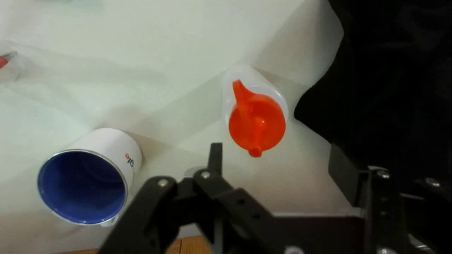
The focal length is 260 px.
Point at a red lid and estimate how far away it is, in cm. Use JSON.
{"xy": [256, 120], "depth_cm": 18.0}
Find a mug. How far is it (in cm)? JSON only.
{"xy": [87, 174], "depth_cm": 36.7}
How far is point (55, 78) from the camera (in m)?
0.335
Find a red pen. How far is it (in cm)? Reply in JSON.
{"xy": [5, 57], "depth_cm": 32.1}
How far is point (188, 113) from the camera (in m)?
0.363
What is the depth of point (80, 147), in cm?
28.4
